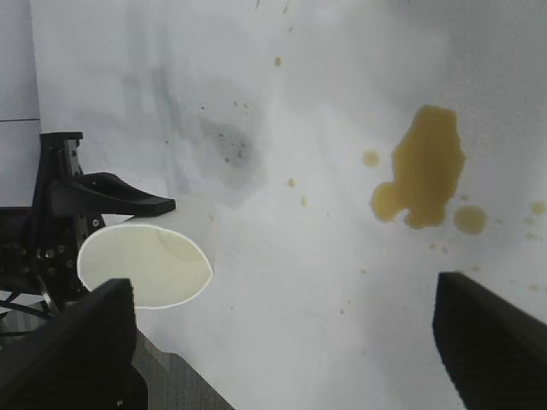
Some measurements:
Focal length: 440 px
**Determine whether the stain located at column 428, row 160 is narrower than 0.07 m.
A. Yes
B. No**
A.

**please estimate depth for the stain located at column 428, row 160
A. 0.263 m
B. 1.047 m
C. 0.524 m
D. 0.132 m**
A.

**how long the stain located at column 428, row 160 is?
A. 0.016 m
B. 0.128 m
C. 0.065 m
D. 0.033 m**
C.

